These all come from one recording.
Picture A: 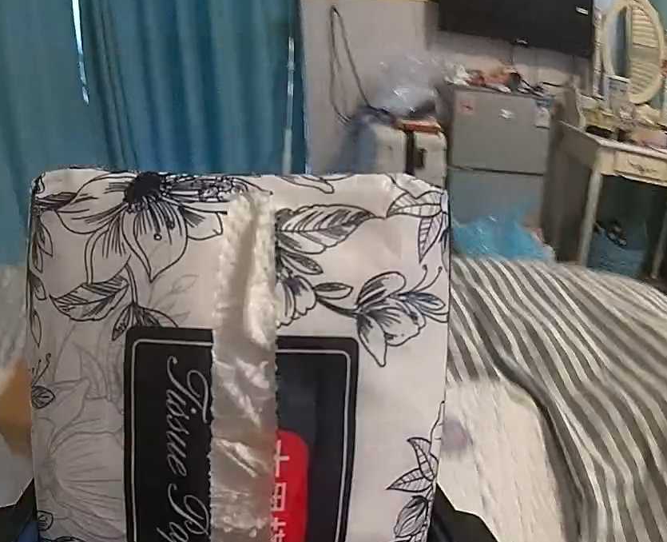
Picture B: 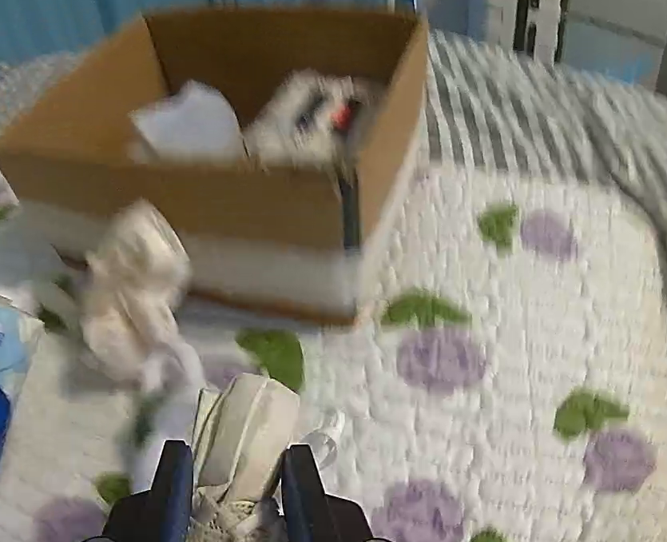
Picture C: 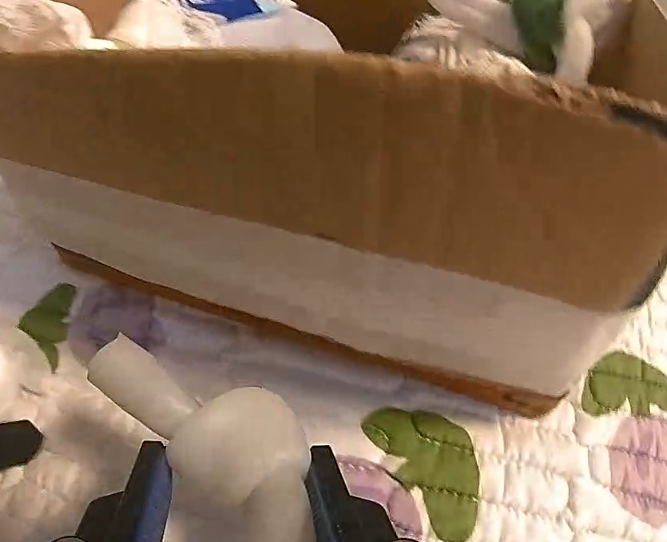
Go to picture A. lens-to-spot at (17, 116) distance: 1.33m.
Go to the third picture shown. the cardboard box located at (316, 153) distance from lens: 0.09m.
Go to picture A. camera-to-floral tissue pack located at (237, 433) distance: 0.08m.
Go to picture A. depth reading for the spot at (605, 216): 1.99m.
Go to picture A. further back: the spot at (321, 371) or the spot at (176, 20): The spot at (176, 20).
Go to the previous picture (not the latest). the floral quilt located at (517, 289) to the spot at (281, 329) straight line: 0.14m.
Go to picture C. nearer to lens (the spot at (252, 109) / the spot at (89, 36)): The spot at (252, 109).
